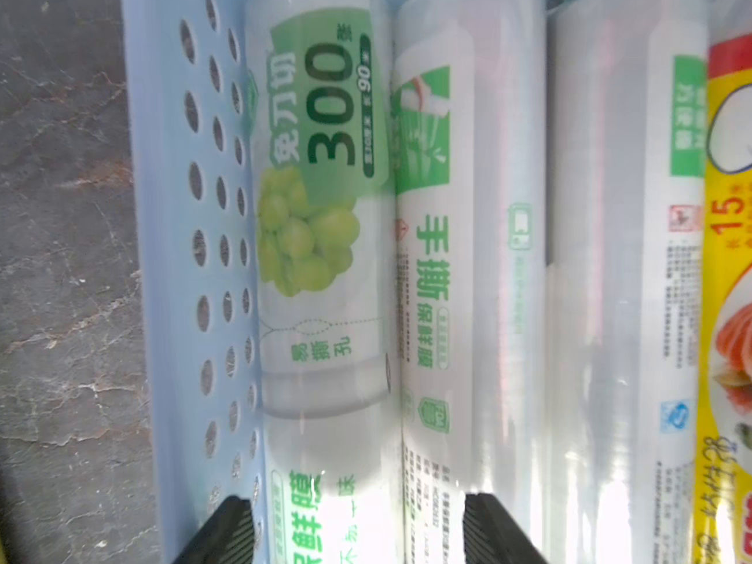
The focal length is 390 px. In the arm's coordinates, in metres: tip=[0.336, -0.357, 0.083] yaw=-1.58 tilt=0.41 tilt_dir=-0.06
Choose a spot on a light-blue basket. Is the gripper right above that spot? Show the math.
Light-blue basket: pixel (182, 0)
Where the gripper would land: (348, 477)
Error right in the image ≈ -0.036 m
Error up in the image ≈ 0.114 m
Image right, in the arm's axes = (cos(yaw), sin(yaw)) = (cos(-1.58), sin(-1.58)) = (-0.009, -1.000)
Image up, in the arm's axes = (-sin(yaw), cos(yaw)) = (1.000, -0.009)
Move = error right × image right + error up × image up = -0.036 × (-0.009, -1.000) + 0.114 × (1.000, -0.009) = (0.114, 0.035) m
New position = tip + move = (0.336, -0.357) + (0.114, 0.035) = (0.450, -0.322) m
Length of the move = √(0.114² + 0.035²) = 0.119 m
Lined up (within 0.02 m)? 0.119 ≥ 0.02, so no
